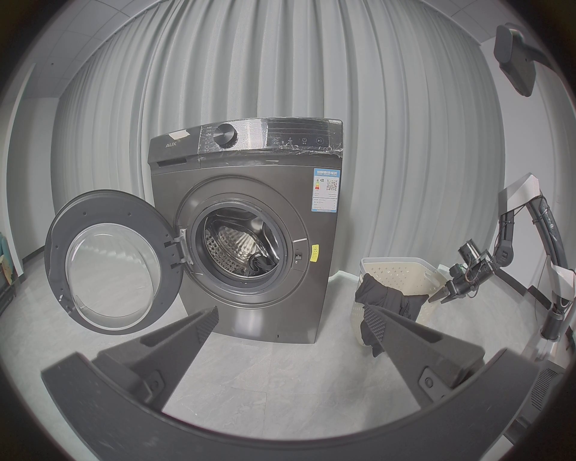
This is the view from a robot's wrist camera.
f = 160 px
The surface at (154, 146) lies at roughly 363 mm from the camera.
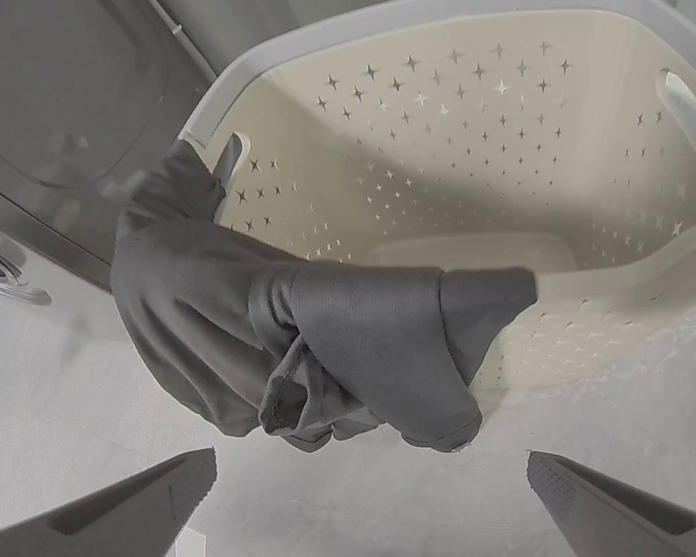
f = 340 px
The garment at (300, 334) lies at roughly 171 mm from the camera.
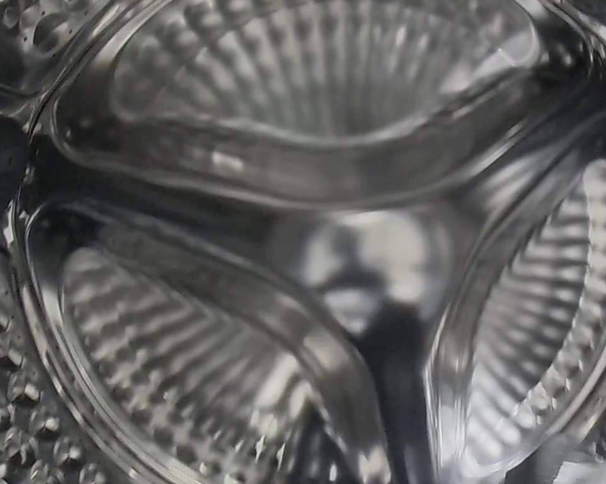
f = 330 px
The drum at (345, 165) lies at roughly 191 mm from the camera.
